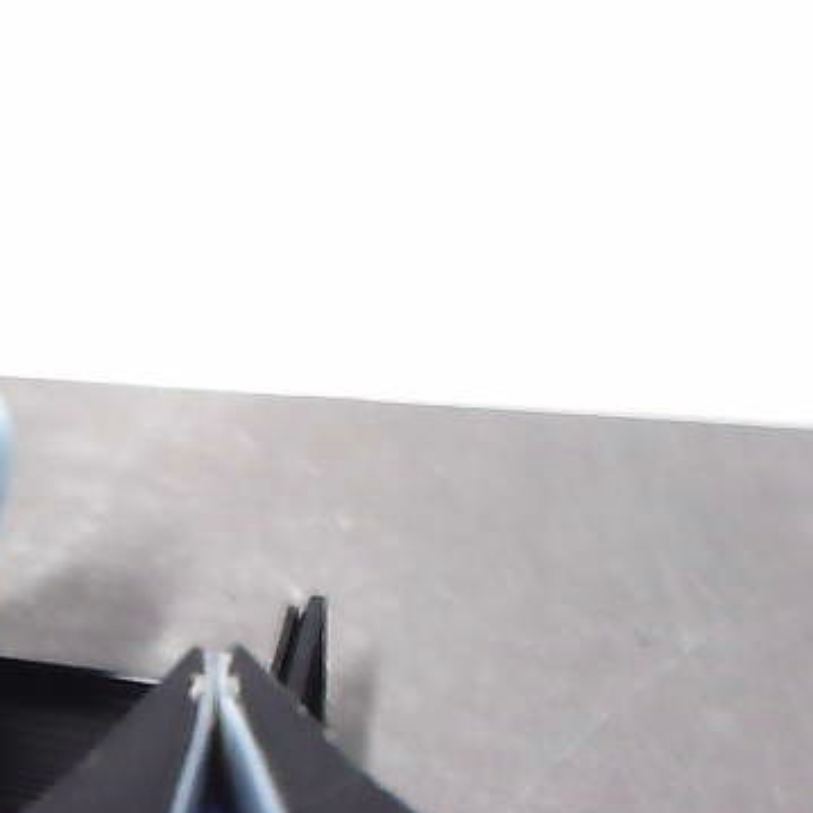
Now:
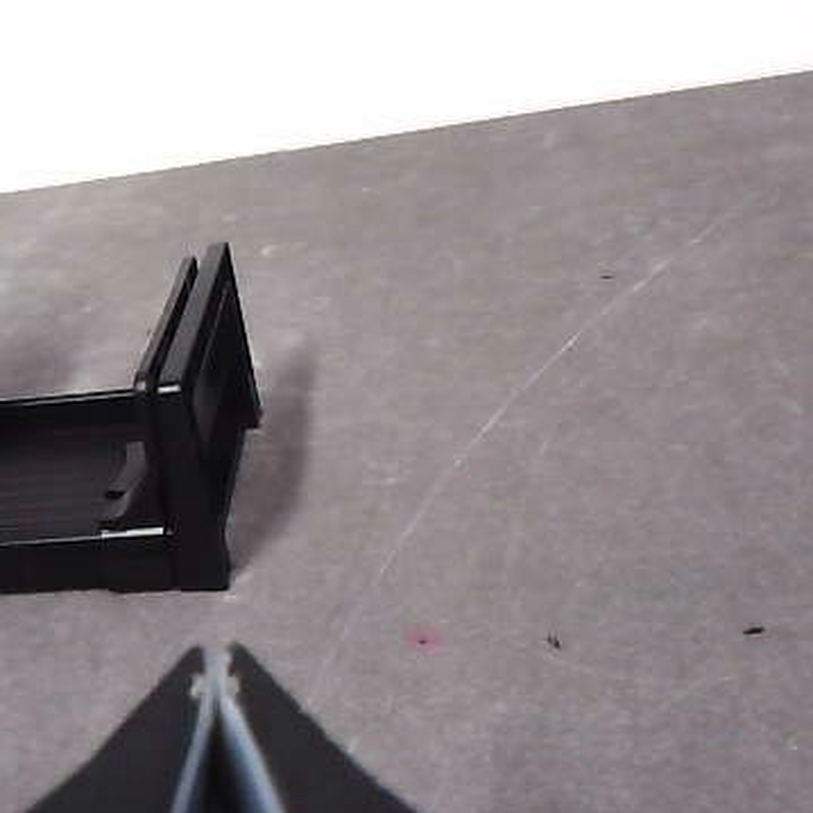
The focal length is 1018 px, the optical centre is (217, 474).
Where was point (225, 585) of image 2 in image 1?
out of view
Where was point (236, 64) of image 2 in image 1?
[340, 319]
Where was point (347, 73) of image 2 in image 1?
[437, 346]
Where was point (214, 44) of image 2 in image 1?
[324, 298]
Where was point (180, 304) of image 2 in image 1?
[286, 667]
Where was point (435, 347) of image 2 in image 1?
[486, 687]
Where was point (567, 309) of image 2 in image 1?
[605, 673]
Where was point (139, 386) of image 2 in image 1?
hidden
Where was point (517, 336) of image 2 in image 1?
[558, 694]
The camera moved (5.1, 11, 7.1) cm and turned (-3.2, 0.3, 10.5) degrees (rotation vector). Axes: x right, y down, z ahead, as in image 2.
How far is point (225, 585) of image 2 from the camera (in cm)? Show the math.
Same point in image 1: out of view, so can't triangulate
Depth by eye ≈ 34.4 cm
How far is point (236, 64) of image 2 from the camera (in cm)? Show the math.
Same point in image 1: (340, 319)
Lens distortion: small
With the camera's turn undone = (340, 319) rotated by (3.2, -0.3, -10.5) degrees = (300, 241)
Parallax in y = 241 - 64 = 177 px
Pixels from centre = 241 - 474 = -233 px
Depth = (focal length · move down - pixels from centre · move ahead) / parallax = (1018 · 11 - (-233) · 7.1) / 177 = (11198 - (-1654.3)) / 177 = 12852.3 / 177 = 72.6 cm
